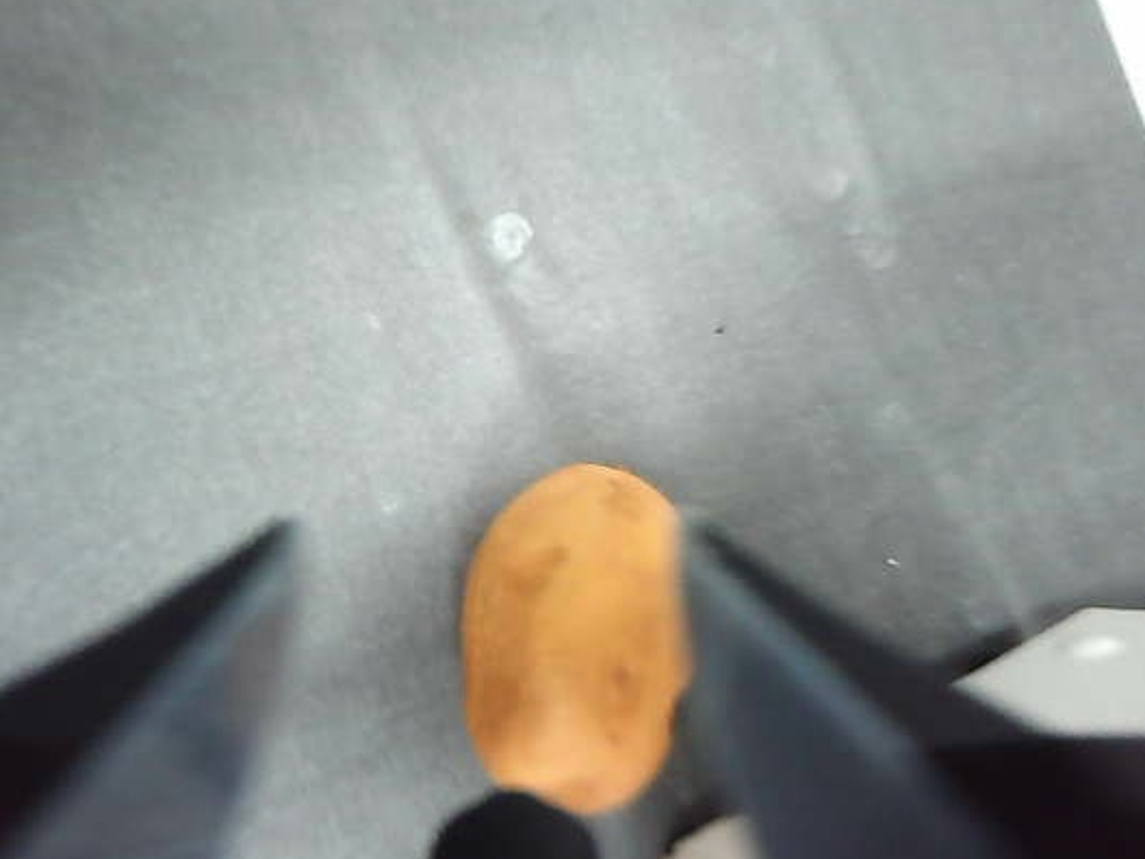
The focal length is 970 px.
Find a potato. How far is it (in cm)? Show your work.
Location: (577, 651)
Endpoints: (575, 465), (575, 812)
Apparent size = 812 - 465 = 347 px
Actual size: about 9.3 cm
Depth = focal length * actual size / apparent size = 970 * 9.3 / 347 = 26.0 cm
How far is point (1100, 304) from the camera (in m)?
0.441
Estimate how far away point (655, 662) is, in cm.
25.8
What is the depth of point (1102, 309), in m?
0.441
